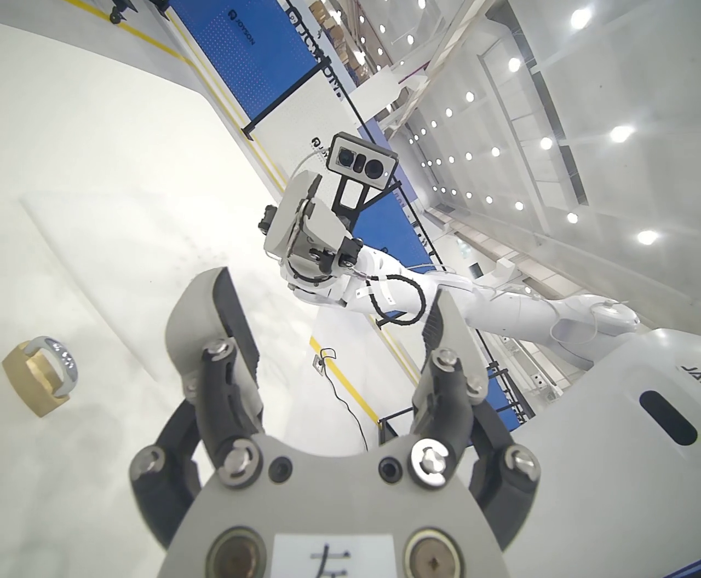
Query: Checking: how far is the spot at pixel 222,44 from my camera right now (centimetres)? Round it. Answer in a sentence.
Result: The range from the camera to the spot at pixel 222,44 is 235 cm.
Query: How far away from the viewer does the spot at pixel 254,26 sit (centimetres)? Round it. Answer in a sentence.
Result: The spot at pixel 254,26 sits 227 cm from the camera.
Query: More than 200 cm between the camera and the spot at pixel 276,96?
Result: Yes
